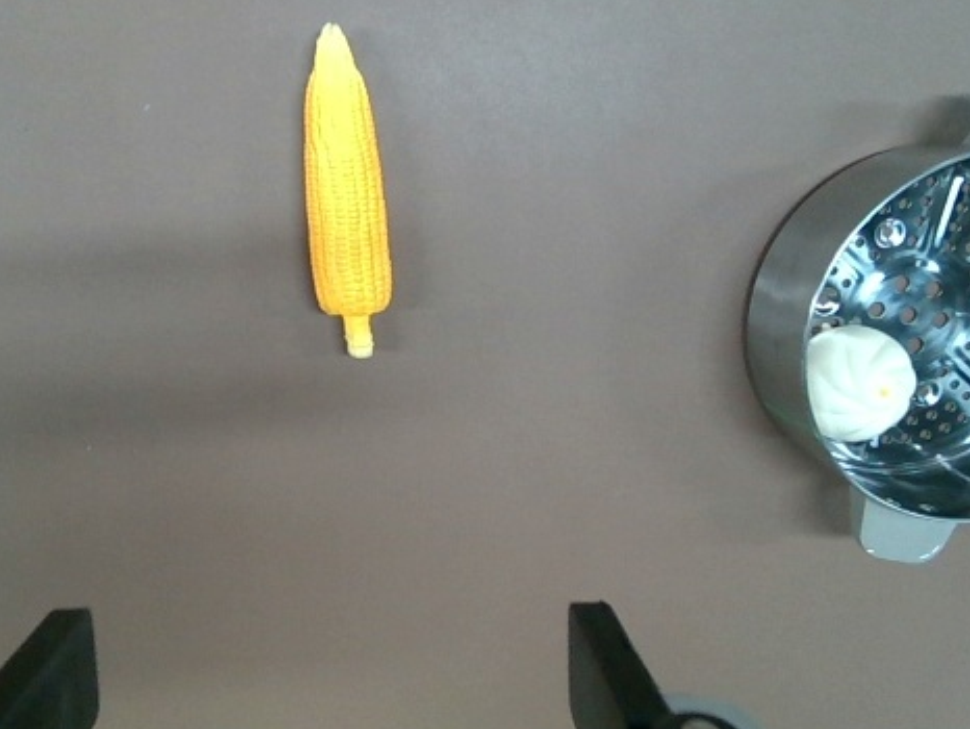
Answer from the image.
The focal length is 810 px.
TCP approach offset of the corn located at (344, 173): 13 inches
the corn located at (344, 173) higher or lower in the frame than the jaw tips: higher
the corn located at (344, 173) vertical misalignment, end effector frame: up by 4 inches
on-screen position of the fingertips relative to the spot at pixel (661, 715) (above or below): above
